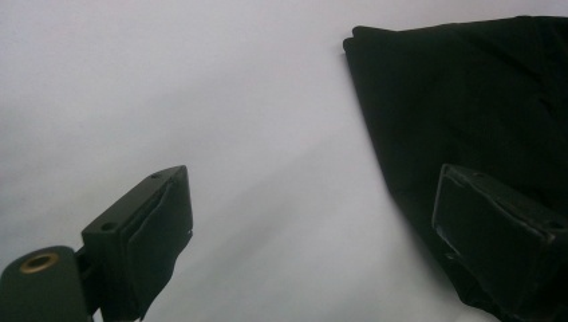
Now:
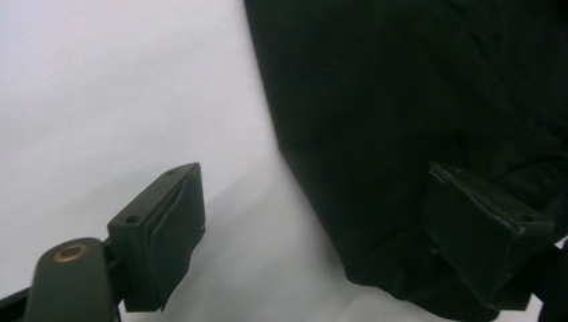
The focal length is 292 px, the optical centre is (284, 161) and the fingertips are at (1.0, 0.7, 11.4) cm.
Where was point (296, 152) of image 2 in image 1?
[407, 197]
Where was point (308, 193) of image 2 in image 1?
[423, 234]
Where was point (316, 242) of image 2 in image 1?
[429, 271]
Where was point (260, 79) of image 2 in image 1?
[369, 138]
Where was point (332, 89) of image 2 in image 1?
[425, 145]
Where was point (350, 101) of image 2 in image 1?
[440, 155]
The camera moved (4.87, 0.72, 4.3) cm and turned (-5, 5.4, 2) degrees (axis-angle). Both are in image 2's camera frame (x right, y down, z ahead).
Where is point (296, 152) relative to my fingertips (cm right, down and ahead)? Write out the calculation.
Match in image 1: (407, 197)
Lens distortion: small
With the camera's turn undone = (407, 197) rotated by (5, -5.4, -2) degrees = (376, 167)
Disparity in x = 376 - 296 = 80 px
Pixels from centre = 376 - 284 = 92 px
Depth = (focal length * move right - pixels from centre * move ahead) / disparity = (292 * 4.87 - 92 * 4.3) / 80 = (1422.04 - 395.6) / 80 = 1026.44 / 80 = 12.8 cm
Right of the camera = (x - centre x) * depth / focal length = (296 - 284) * 12.8 / 292 = 0.5 cm
Down from the camera = (y - centre y) * depth / focal length = (152 - 161) * 12.8 / 292 = -0.4 cm
From the fingertips = (right, down, depth) - fingertips = (0.5, -0.4, 12.8) - (1.0, 0.7, 11.4) = (-0.5, -1.1, 1.4) cm
Would the fingertips close on that exact spot? no
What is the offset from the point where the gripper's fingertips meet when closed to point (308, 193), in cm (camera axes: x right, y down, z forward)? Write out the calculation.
Match in image 1: (423, 234)
Lens distortion: small
With the camera's turn undone = (423, 234) rotated by (5, -5.4, -2) degrees = (390, 201)
Disparity in x = 390 - 308 = 82 px
Pixels from centre = 390 - 284 = 106 px
Depth = (focal length * move right - pixels from centre * move ahead) / disparity = (292 * 4.87 - 106 * 4.3) / 82 = (1422.04 - 455.8) / 82 = 966.24 / 82 = 11.8 cm
Right of the camera = (x - centre x) * depth / focal length = (308 - 284) * 11.8 / 292 = 1.0 cm
Down from the camera = (y - centre y) * depth / focal length = (193 - 161) * 11.8 / 292 = 1.3 cm
From the fingertips = (right, down, depth) - fingertips = (1.0, 1.3, 11.8) - (1.0, 0.7, 11.4) = (0.0, 0.6, 0.4) cm
Would the fingertips close on that exact spot? yes
